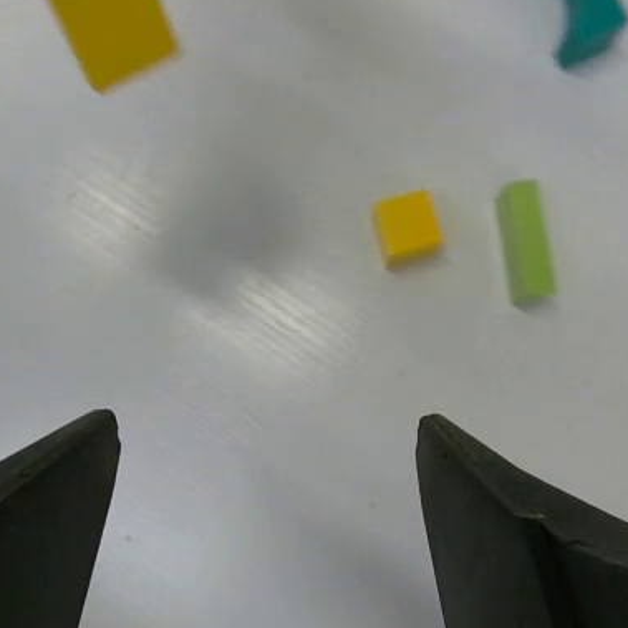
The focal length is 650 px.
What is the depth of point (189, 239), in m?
0.317
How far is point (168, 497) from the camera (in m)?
0.307
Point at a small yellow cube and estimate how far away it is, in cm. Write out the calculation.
Pixel: (408, 226)
Edges: (399, 196), (416, 258)
Apparent size = sqrt((416 - 399)**2 + (258 - 196)**2) = 64 px
Real size ~ 2.8 cm
Depth = focal length * real size / apparent size = 650 * 2.8 / 64 = 28.4 cm
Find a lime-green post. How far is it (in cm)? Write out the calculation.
Pixel: (526, 242)
Edges: (503, 246), (547, 239)
Apparent size = sqrt((547 - 503)**2 + (246 - 239)**2) = 45 px
Real size ~ 1.9 cm
Depth = focal length * real size / apparent size = 650 * 1.9 / 45 = 27.4 cm
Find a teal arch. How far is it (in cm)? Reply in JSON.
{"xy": [574, 2], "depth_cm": 29.4}
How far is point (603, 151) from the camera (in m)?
0.301
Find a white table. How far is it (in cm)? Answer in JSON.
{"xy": [241, 333], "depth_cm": 31.0}
